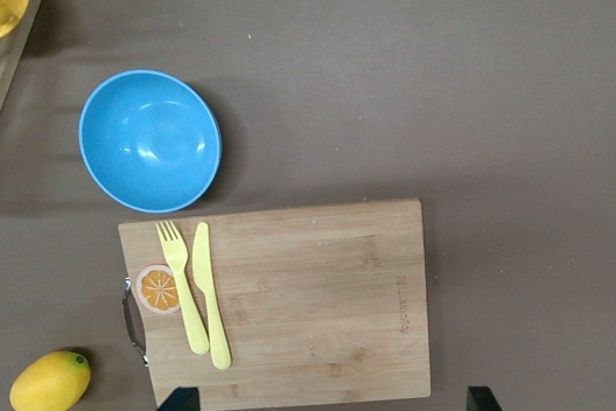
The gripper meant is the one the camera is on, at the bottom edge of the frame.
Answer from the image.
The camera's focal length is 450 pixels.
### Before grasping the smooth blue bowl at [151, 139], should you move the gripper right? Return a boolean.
False

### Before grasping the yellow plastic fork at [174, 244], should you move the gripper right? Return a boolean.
False

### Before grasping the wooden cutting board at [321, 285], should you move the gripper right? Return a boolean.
False

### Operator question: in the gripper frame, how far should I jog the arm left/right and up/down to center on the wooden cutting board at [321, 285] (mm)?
Left by 36 millimeters / down by 33 millimeters.

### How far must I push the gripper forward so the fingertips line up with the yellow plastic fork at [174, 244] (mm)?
323 millimeters.

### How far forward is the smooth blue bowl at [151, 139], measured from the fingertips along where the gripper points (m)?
0.311 meters.

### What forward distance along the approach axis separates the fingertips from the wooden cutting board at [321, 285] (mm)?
334 millimeters.

